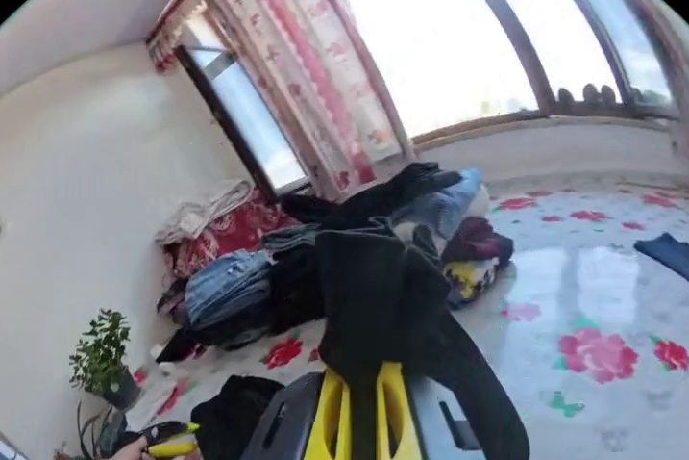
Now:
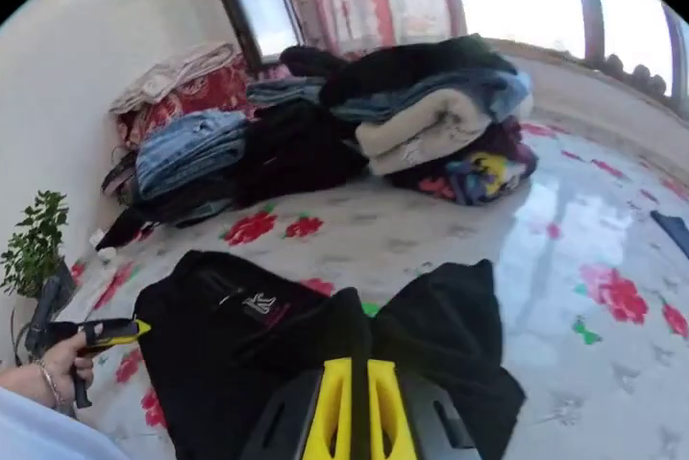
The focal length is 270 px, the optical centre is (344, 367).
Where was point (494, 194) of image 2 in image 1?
[471, 296]
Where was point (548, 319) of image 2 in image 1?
[525, 405]
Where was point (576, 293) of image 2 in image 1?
[554, 370]
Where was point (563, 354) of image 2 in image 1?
[537, 434]
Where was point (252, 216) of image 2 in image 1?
[283, 341]
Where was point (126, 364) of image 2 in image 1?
out of view
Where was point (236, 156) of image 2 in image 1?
[265, 293]
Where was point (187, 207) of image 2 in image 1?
[231, 334]
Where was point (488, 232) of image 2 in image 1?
[471, 332]
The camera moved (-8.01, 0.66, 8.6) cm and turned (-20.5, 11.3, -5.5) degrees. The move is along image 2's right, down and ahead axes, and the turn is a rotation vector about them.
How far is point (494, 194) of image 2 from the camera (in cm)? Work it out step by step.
Match in image 1: (471, 296)
Lens distortion: too large to triangulate
Depth by eye ≈ 38.0 cm
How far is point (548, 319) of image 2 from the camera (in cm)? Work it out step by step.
Match in image 1: (525, 405)
Lens distortion: too large to triangulate
Depth by eye ≈ 28.5 cm
